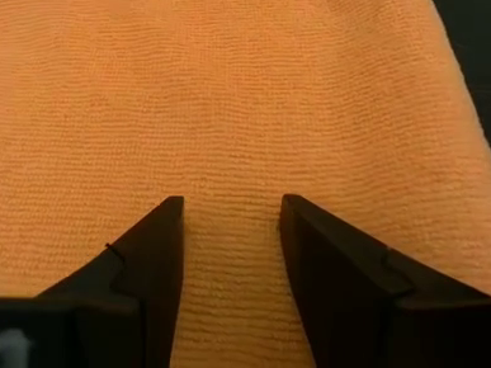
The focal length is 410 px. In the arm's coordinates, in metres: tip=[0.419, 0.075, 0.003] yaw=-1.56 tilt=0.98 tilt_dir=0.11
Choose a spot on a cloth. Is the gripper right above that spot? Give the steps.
Cloth: at (197, 55)
Going straight down, the gripper lands at: (232, 216)
Gap right in the image ≈ -0.009 m
Gap up in the image ≈ 0.061 m
Image right, in the arm's axes = (cos(yaw), sin(yaw)) = (cos(-1.56), sin(-1.56)) = (0.011, -1.000)
Image up, in the arm's axes = (-sin(yaw), cos(yaw)) = (1.000, 0.011)
Move = gap right × image right + gap up × image up = -0.009 × (0.011, -1.000) + 0.061 × (1.000, 0.011) = (0.061, 0.010) m
New position = tip + move = (0.419, 0.075) + (0.061, 0.010) = (0.480, 0.085) m
Length of the move = √(0.061² + 0.010²) = 0.062 m
Lined up (within 0.02 m)? 0.062 ≥ 0.02, so no
